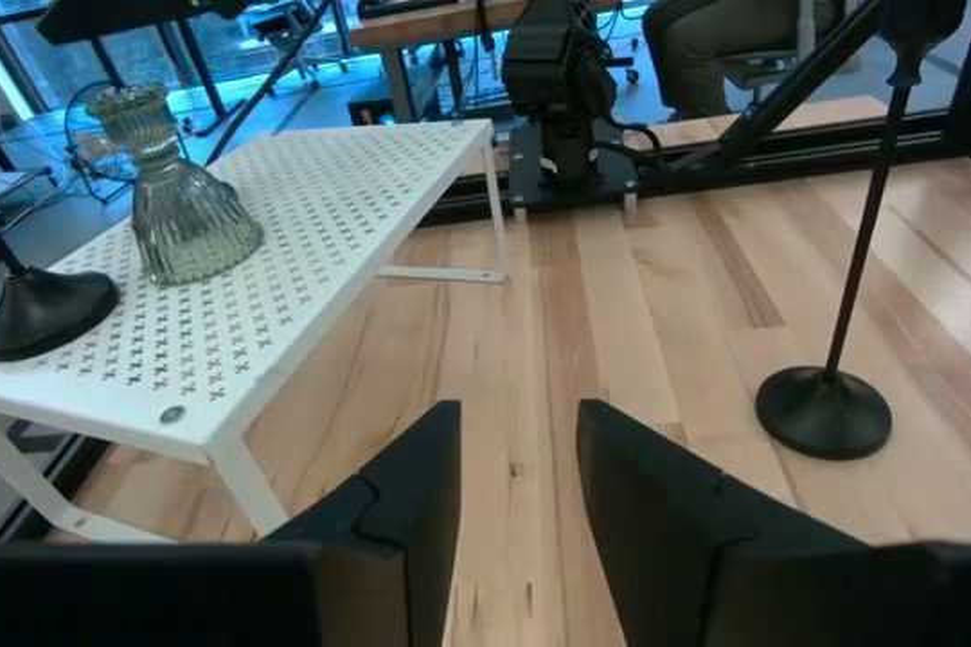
Q1. Is your hand currently to the right of the tall black holder seen at (822, 412)?
A1. no

Q2. Determine whether the white perforated stand seen at (160, 385) must be displaced right or left in the image frame to align with the gripper.
A2. right

